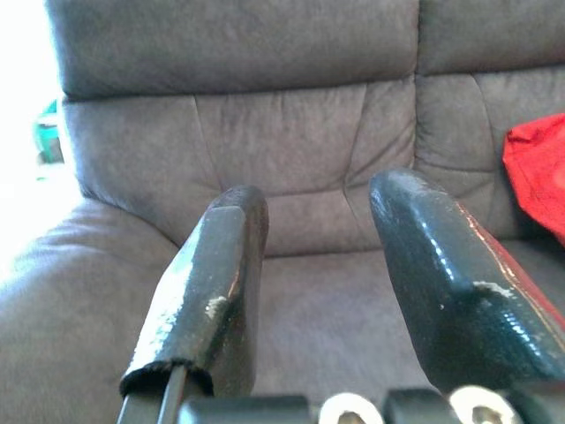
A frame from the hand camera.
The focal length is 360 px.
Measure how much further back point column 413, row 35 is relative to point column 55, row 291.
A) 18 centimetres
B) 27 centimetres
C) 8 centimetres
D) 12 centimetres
A)
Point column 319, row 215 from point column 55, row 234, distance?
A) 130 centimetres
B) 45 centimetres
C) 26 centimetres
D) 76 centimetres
B)
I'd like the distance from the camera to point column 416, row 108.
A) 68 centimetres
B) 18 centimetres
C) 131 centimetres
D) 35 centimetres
A)
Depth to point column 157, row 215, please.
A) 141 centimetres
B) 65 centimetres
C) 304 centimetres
B)
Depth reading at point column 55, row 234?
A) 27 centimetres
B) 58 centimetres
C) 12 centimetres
B)
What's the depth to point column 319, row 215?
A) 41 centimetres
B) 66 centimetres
B)
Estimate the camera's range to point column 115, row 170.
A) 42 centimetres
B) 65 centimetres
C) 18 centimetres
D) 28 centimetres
B)
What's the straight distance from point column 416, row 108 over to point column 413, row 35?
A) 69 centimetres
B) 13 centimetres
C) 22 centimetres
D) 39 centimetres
B)
